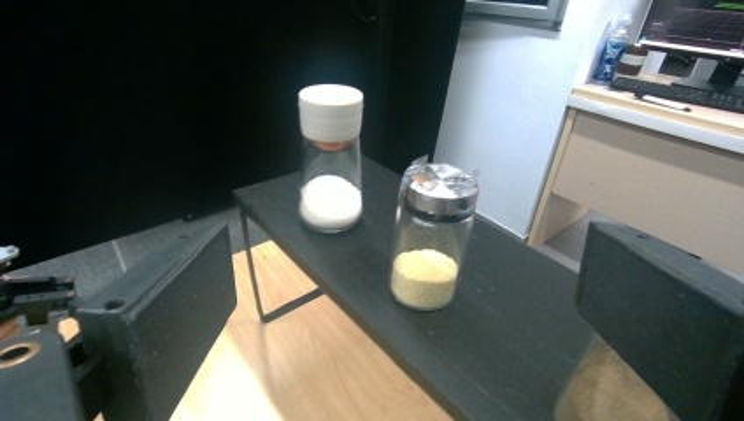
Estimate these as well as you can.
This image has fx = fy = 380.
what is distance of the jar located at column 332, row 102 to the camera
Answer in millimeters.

Its depth is about 315 millimeters.

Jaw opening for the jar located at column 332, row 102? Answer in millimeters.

The jar located at column 332, row 102: about 52 millimeters.

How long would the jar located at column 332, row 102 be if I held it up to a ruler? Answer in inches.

It measures roughly 5.5 inches.

